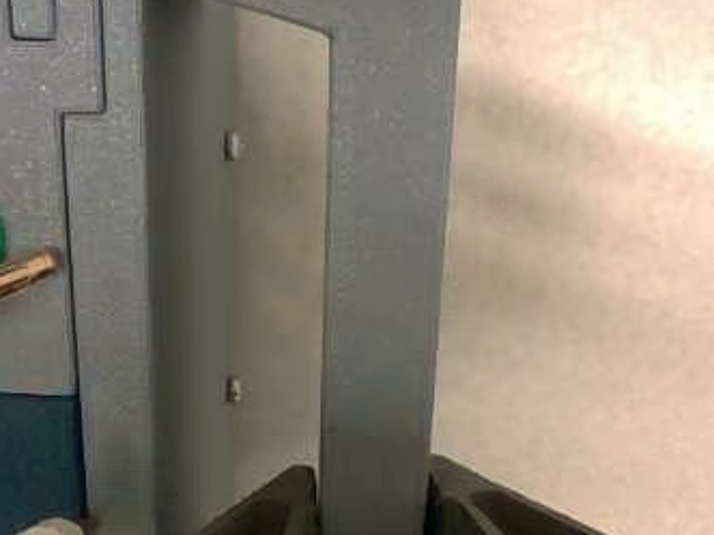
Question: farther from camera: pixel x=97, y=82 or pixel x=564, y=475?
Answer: pixel x=564, y=475

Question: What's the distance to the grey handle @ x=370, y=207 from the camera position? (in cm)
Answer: 11.3 cm

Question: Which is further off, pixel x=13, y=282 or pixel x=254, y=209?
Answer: pixel x=254, y=209

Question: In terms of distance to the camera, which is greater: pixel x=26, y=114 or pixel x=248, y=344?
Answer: pixel x=248, y=344

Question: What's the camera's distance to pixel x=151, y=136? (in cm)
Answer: 11.3 cm

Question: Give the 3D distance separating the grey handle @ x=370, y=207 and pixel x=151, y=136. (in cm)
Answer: 2.9 cm

